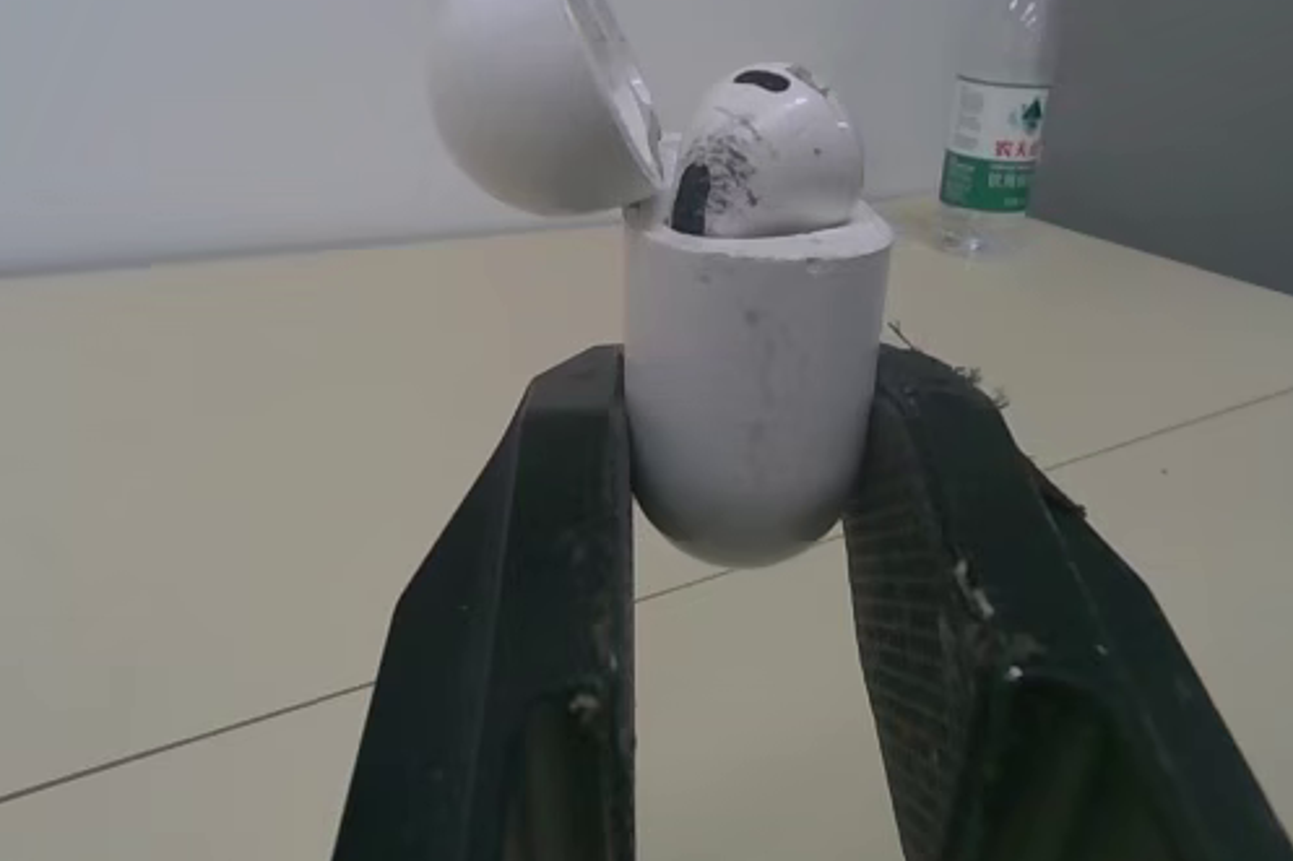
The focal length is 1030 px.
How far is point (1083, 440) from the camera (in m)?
0.440
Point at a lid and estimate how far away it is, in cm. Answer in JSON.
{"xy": [542, 110], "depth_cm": 7.0}
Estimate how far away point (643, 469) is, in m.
0.082
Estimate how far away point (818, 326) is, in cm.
7.5
